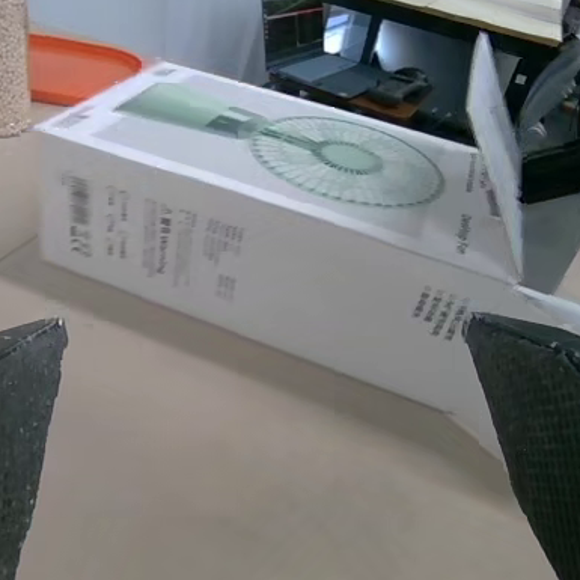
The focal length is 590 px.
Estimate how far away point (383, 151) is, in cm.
35.0
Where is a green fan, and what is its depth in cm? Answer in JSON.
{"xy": [339, 160], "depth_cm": 32.9}
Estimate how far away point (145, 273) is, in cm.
31.8
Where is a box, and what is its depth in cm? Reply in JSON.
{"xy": [339, 238], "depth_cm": 27.1}
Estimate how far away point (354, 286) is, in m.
0.28
